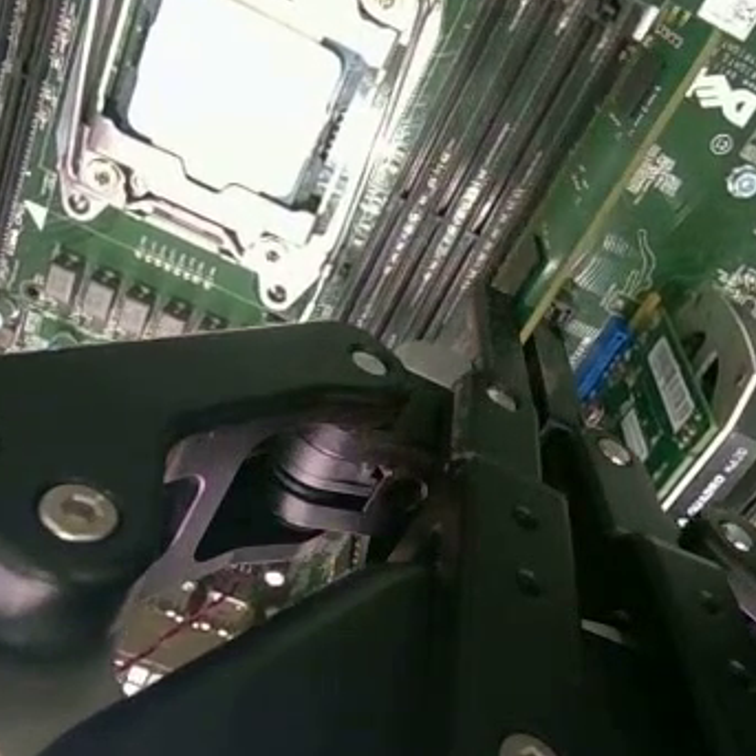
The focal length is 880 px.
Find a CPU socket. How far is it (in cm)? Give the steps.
Pixel: (252, 58)
Opposite edges: (77, 48), (393, 129)
Span in the image = √((393 - 77)² + (129 - 48)²) = 326 px
Actual span ≈ 7.7 cm
Depth = focal length × actual span / span in the image = 880 × 7.7 / 326 = 20.8 cm
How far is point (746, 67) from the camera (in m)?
0.203
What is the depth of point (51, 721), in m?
0.067
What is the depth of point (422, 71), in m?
0.205
